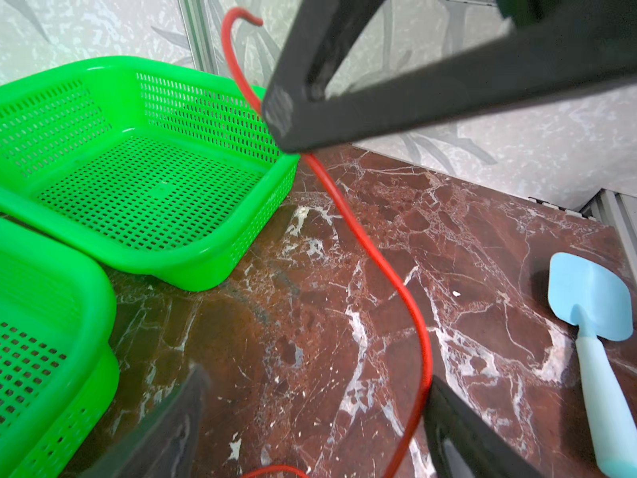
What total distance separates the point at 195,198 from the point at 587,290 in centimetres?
45.4

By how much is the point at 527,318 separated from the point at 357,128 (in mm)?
309

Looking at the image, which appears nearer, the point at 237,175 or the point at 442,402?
the point at 442,402

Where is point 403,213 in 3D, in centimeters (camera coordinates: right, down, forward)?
(11.2, -3.2, 35.9)

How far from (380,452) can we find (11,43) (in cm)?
56.9

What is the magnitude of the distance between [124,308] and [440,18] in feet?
1.657

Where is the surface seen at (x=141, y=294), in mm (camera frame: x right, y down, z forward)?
(-178, 51, 263)

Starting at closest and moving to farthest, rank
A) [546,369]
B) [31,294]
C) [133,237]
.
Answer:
[31,294]
[546,369]
[133,237]

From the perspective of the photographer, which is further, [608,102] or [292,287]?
[608,102]

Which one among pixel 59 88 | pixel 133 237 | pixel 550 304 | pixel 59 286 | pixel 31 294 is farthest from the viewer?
pixel 59 88

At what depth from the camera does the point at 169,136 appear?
422 millimetres

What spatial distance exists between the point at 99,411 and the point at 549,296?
40.6 centimetres

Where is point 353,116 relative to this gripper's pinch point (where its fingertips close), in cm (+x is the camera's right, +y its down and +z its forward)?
(1.1, -7.7, -3.3)

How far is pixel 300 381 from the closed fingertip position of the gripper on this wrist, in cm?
14.6

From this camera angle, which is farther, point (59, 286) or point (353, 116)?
point (59, 286)

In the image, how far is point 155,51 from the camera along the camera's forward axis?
1.534ft

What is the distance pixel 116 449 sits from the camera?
0.063 meters

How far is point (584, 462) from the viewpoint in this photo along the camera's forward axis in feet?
0.669

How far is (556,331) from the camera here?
26.8cm

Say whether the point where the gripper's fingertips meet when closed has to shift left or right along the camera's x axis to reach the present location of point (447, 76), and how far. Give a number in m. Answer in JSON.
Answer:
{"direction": "right", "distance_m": 0.027}

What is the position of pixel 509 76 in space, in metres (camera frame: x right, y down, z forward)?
(0.031, -0.025, 0.044)

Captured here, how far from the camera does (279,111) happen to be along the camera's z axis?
7.1 cm

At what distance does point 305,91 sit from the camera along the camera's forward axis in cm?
6.6

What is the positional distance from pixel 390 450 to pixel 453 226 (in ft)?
0.820

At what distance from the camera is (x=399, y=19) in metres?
0.386

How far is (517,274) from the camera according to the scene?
308mm

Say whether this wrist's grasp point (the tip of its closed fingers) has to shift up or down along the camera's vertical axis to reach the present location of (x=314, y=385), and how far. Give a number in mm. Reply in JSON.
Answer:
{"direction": "down", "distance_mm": 64}
